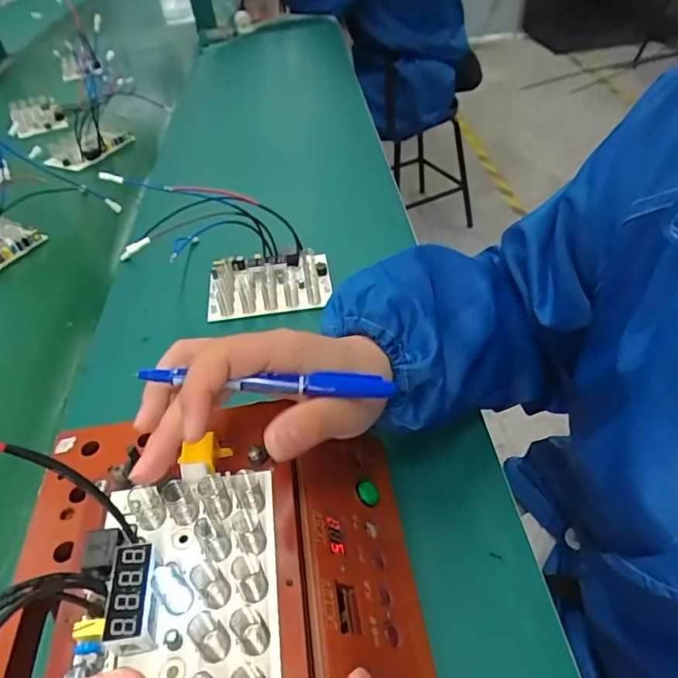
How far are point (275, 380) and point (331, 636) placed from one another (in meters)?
0.124

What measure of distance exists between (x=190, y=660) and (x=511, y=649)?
0.199m

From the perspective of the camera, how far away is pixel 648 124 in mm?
299

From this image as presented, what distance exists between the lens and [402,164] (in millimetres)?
2363

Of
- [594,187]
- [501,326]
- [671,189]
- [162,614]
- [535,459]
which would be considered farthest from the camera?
[535,459]

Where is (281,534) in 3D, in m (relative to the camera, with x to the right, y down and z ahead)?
(-0.030, 0.100, 0.270)

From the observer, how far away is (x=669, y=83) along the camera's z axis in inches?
11.65

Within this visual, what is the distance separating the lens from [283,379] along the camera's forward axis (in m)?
0.273

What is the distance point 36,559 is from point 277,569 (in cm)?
13.9

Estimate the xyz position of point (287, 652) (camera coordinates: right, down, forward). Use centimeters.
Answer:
(-2.2, 13.7, 23.0)

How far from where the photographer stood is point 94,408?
48.2 centimetres

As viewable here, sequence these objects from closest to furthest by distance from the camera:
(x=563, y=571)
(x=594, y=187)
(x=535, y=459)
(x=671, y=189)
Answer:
(x=671, y=189) < (x=594, y=187) < (x=563, y=571) < (x=535, y=459)

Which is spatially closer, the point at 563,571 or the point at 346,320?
the point at 346,320

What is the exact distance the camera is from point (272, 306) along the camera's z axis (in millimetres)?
532

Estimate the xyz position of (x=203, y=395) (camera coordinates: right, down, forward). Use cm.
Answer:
(-6.4, 2.7, 25.1)

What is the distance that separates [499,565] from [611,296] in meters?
0.186

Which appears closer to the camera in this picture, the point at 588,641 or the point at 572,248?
the point at 572,248

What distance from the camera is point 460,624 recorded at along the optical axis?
0.325 metres

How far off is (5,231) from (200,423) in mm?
609

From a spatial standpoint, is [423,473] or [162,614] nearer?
[162,614]

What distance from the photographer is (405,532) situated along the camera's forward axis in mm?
342

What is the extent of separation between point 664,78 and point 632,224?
0.286 feet

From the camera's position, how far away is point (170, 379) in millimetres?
268
